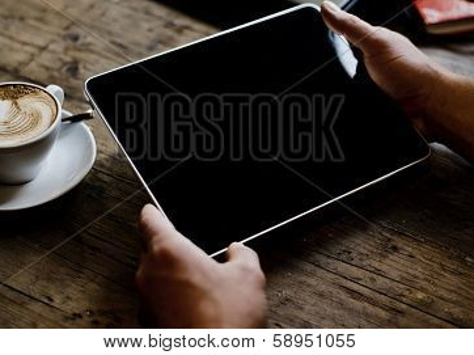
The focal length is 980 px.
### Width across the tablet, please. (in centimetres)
around 17 centimetres

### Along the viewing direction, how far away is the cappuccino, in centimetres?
around 78 centimetres

